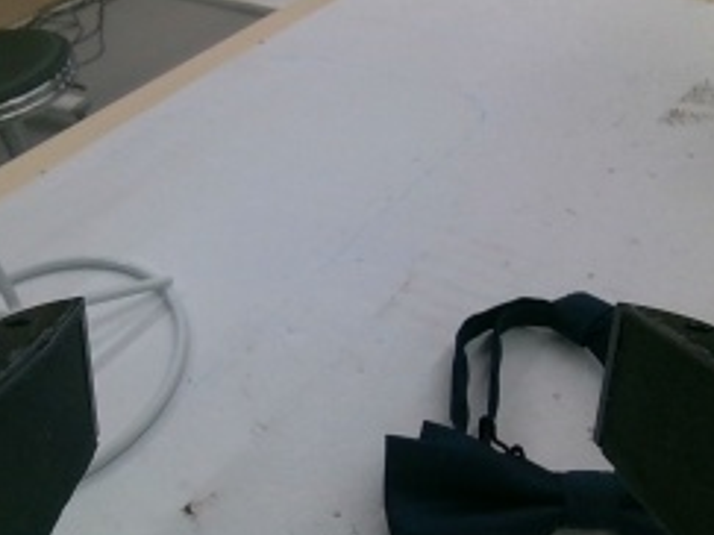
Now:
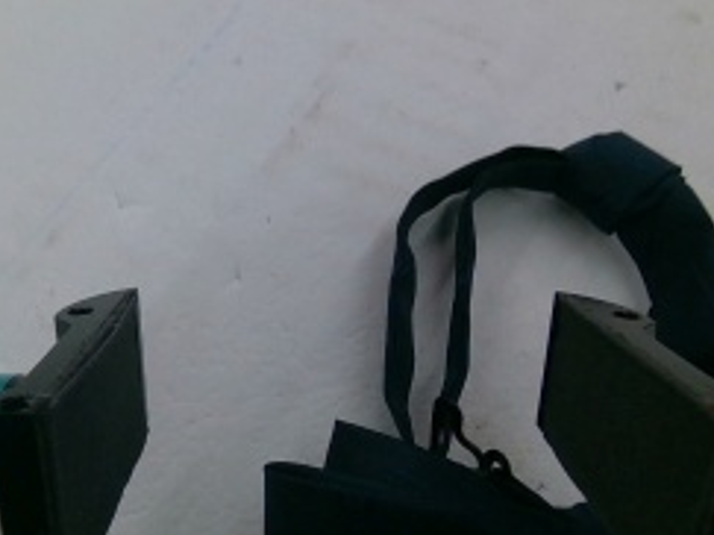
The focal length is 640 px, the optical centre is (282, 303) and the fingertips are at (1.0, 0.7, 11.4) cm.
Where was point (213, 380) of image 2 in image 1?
[346, 423]
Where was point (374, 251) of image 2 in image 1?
[443, 358]
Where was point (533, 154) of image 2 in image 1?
[533, 302]
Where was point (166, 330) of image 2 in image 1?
[316, 397]
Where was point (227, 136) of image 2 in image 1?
[354, 298]
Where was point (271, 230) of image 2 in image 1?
[381, 347]
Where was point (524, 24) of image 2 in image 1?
[531, 243]
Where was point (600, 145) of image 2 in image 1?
[573, 299]
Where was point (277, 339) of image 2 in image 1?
[385, 403]
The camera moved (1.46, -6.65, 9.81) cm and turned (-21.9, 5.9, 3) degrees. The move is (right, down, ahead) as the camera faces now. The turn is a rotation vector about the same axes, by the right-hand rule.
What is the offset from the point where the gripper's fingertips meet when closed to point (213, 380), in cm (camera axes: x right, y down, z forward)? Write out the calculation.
Match in image 1: (346, 423)
Lens distortion: small
Corrected for the turn = (346, 423) rotated by (21.9, -5.9, -3) degrees = (279, 173)
Shift in y = 173 − 380 = -207 px
Pixels from centre = 173 − 303 = -130 px
Depth = (focal length × move down − pixels from centre × move ahead) ÷ shift = (640 × (-6.65) − (-130) × 9.81) ÷ (-207) = (-4256 − (-1275.3)) ÷ (-207) = -2980.7 ÷ (-207) = 14.4 cm
Right of the camera = (x − centre x) × depth ÷ focal length = (213 − 282) × 14.4 ÷ 640 = -1.6 cm
Down from the camera = (y − centre y) × depth ÷ focal length = (380 − 303) × 14.4 ÷ 640 = 1.7 cm
From the fingertips = (right, down, depth) − fingertips = (-1.6, 1.7, 14.4) − (1.0, 0.7, 11.4) = (-2.6, 1.0, 3.0) cm
Between the fingers? no
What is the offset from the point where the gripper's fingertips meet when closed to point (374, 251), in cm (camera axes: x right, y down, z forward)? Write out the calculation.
Match in image 1: (443, 358)
Lens distortion: small
Corrected for the turn = (443, 358) rotated by (21.9, -5.9, -3) degrees = (375, 102)
Shift in y = 102 − 251 = -149 px
Pixels from centre = 102 − 303 = -201 px
Depth = (focal length × move down − pixels from centre × move ahead) ÷ shift = (640 × (-6.65) − (-201) × 9.81) ÷ (-149) = (-4256 − (-1971.81)) ÷ (-149) = -2284.19 ÷ (-149) = 15.3 cm
Right of the camera = (x − centre x) × depth ÷ focal length = (374 − 282) × 15.3 ÷ 640 = 2.2 cm
Down from the camera = (y − centre y) × depth ÷ focal length = (251 − 303) × 15.3 ÷ 640 = -1.2 cm
From the fingertips = (right, down, depth) − fingertips = (2.2, -1.2, 15.3) − (1.0, 0.7, 11.4) = (1.2, -1.9, 3.9) cm
Between the fingers? no
